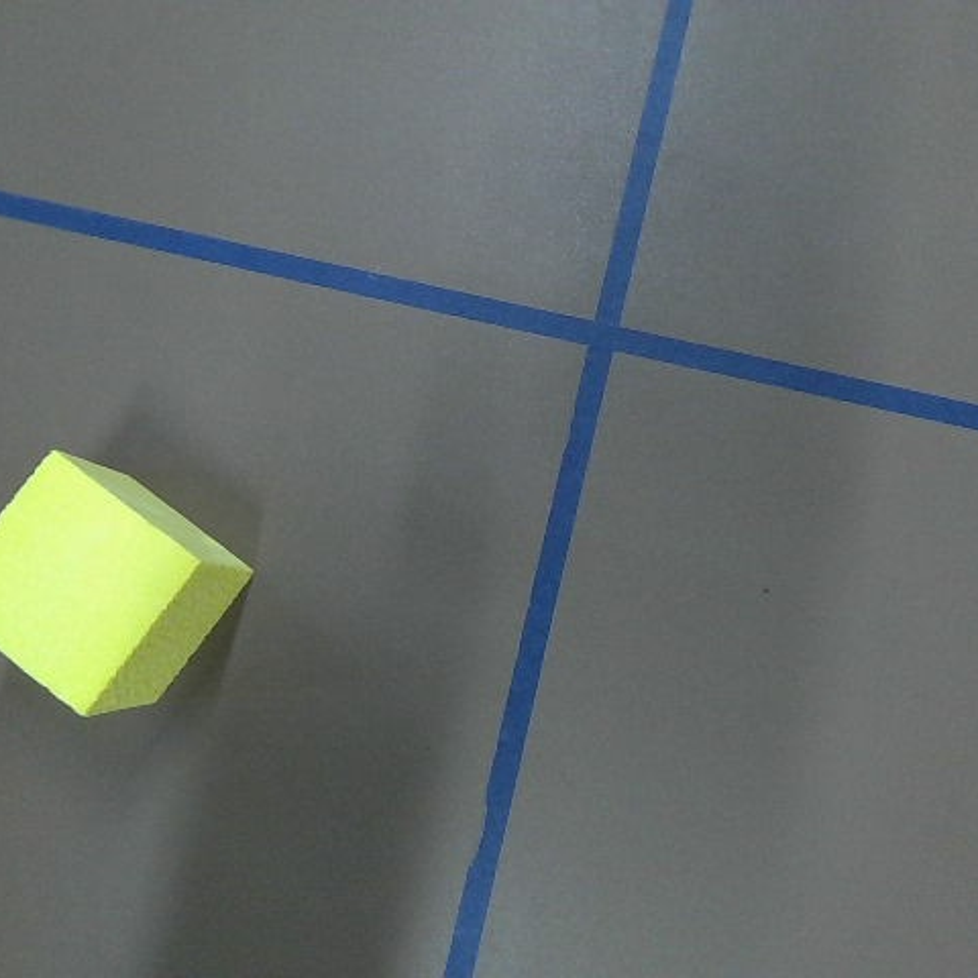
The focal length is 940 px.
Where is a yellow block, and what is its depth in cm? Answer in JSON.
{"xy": [88, 581], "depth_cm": 29.6}
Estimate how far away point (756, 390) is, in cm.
36.9
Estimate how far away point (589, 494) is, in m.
0.36
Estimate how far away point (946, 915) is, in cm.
34.2
